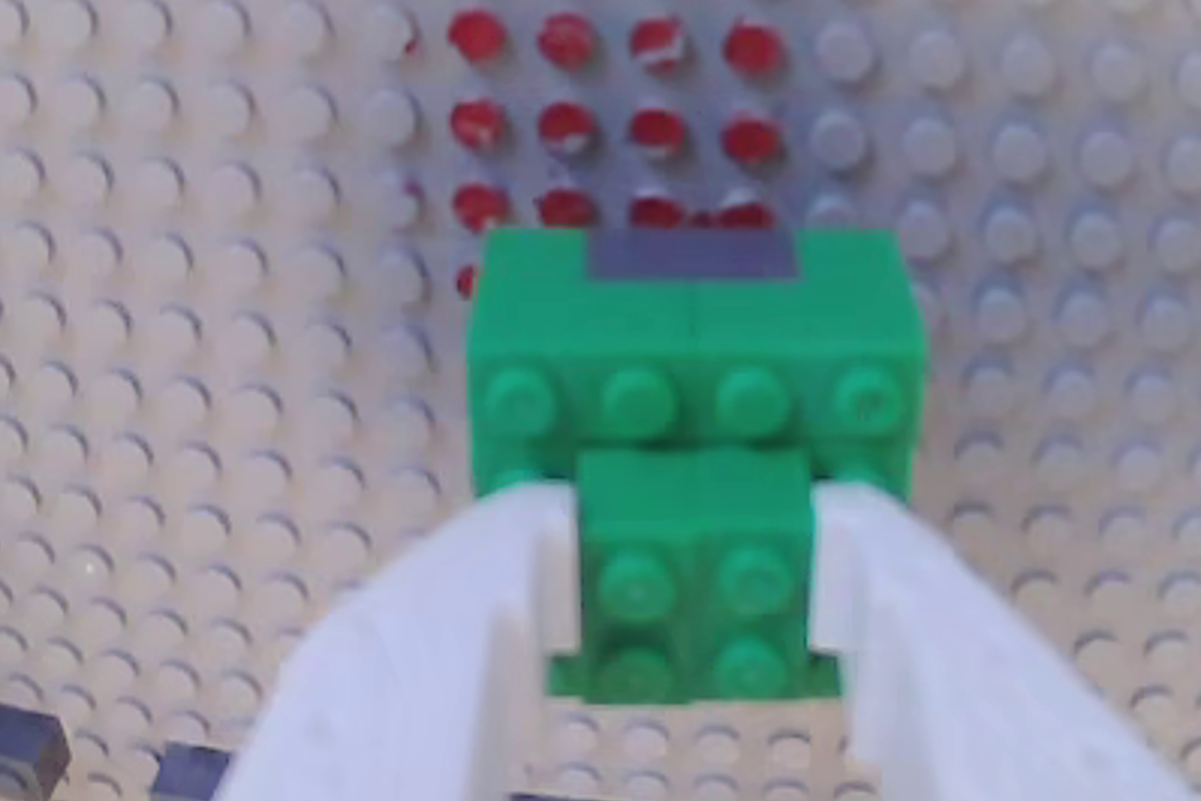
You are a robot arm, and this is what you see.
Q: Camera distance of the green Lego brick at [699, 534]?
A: approx. 11.2cm
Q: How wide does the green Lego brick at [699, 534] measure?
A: approx. 1.6cm
